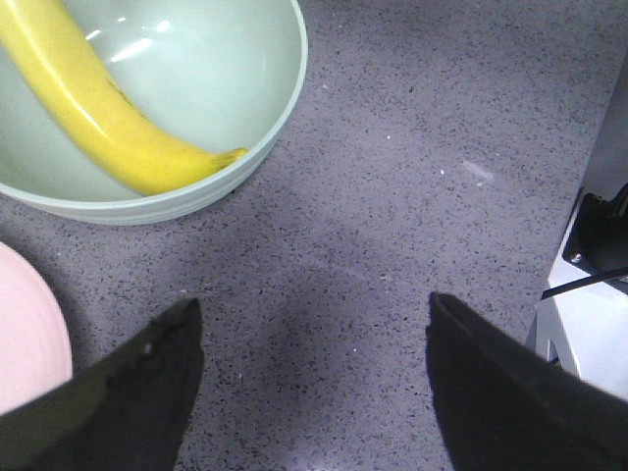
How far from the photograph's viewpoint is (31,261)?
289 millimetres

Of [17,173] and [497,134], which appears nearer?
[17,173]

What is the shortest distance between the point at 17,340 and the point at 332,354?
0.17 m

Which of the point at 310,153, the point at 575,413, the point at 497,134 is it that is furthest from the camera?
the point at 497,134

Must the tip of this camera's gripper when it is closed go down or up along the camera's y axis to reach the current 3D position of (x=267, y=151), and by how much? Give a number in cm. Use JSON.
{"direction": "up", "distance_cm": 6.6}

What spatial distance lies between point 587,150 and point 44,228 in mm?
387

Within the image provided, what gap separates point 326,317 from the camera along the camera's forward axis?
300 mm

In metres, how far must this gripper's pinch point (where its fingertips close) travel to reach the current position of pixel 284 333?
0.18

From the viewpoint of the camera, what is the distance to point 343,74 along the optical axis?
37.6cm

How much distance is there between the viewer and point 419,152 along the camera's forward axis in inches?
14.05

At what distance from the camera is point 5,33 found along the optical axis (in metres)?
0.25

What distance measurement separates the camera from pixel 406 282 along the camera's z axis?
0.32 m

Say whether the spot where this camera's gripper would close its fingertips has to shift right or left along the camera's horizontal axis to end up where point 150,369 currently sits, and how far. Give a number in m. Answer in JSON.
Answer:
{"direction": "left", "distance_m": 0.027}

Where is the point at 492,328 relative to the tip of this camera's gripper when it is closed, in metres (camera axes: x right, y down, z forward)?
(0.035, -0.011, -0.022)

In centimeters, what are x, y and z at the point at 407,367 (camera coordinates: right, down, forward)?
(5.7, 9.2, 29.6)

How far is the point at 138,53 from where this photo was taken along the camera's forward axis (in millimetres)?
336

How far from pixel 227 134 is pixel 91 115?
0.277 feet

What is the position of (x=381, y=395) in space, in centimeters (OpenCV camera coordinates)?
(3.9, 10.6, 28.7)

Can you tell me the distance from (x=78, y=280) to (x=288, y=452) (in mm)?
158

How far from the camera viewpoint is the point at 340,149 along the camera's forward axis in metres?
0.35

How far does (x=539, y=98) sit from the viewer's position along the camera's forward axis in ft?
1.28

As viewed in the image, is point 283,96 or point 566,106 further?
point 566,106

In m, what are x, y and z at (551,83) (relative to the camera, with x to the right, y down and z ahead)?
(0.193, -0.108, 0.398)

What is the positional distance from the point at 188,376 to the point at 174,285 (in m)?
0.20

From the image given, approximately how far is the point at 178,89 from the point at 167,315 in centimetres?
26.9

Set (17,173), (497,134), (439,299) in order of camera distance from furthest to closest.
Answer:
1. (497,134)
2. (17,173)
3. (439,299)

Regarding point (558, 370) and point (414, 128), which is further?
point (414, 128)
